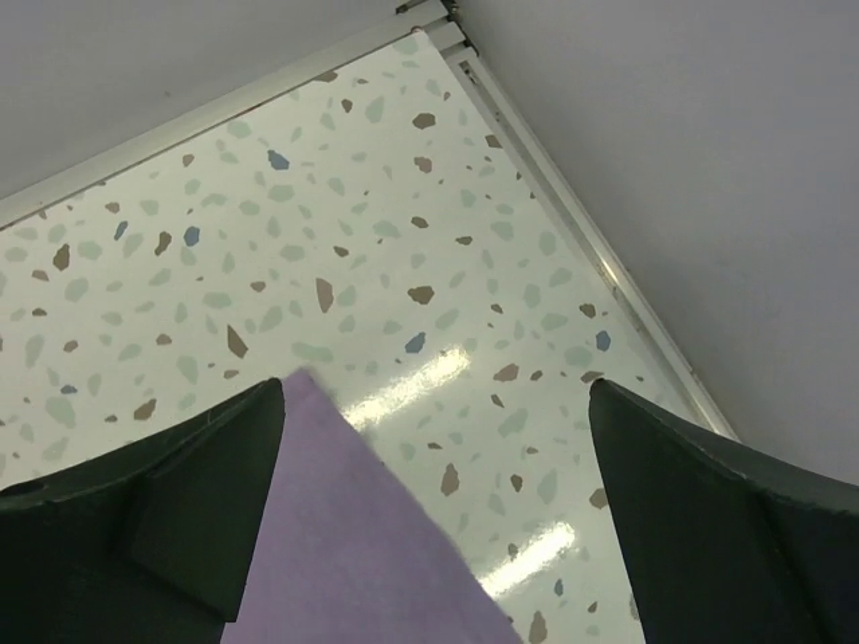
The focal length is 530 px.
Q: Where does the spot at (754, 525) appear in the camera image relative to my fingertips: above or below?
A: Below
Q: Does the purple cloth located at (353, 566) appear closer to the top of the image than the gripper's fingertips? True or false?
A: False
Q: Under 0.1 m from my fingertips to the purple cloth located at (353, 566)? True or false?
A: False
